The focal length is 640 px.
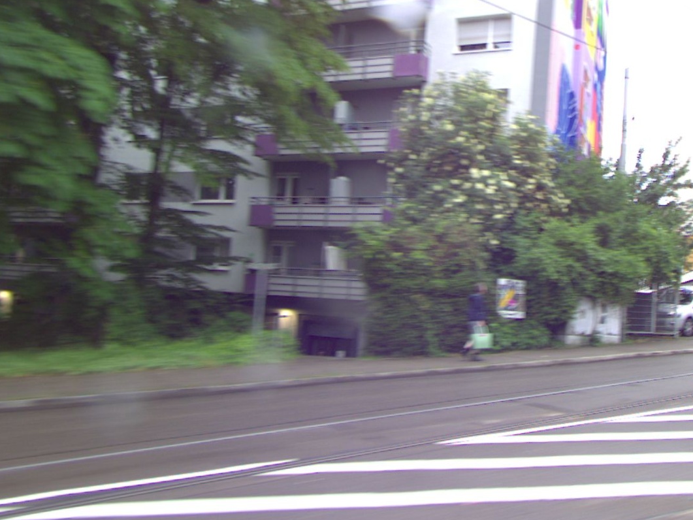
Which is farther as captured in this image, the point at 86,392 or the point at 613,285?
the point at 613,285

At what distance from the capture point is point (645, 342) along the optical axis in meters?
16.8

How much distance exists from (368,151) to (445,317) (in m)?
11.4

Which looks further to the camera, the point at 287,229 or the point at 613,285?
the point at 287,229

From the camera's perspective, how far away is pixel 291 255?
27.0 meters

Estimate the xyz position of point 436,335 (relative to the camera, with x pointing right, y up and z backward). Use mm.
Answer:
(2218, -1776, -15584)

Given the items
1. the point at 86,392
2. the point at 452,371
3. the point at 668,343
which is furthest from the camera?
the point at 668,343

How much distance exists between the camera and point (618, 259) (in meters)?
17.8

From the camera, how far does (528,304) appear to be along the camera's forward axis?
1746 cm

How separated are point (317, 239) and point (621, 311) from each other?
12.5 meters

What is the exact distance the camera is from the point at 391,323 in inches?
594

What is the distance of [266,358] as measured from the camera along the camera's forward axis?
13.8 meters

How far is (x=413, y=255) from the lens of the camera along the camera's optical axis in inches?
589

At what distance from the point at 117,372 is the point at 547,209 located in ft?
42.1

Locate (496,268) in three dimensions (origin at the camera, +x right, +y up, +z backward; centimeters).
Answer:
(421, -21, -1768)

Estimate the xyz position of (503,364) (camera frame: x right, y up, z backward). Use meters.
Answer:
(3.38, -2.15, -13.48)

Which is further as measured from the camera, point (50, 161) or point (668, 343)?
point (668, 343)

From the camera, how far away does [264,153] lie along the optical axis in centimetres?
2756

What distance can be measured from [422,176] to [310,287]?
8.21 m

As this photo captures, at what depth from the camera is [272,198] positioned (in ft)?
87.1

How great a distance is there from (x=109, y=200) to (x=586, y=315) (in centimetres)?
1297

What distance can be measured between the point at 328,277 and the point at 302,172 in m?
4.75

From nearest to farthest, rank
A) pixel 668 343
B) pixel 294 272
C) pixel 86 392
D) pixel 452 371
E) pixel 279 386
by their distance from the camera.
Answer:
pixel 86 392, pixel 279 386, pixel 452 371, pixel 668 343, pixel 294 272
